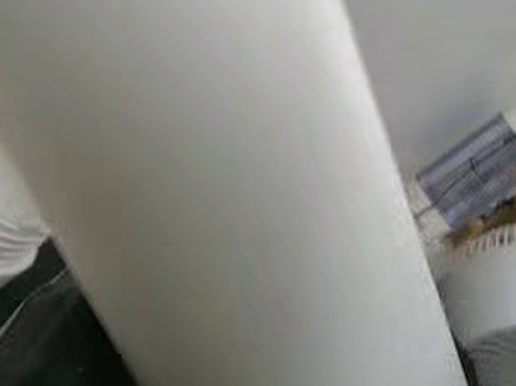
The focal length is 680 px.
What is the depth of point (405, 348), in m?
0.066
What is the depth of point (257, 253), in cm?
5.9
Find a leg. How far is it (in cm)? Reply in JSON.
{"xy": [221, 238], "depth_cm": 5.8}
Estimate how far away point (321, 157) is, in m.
0.059
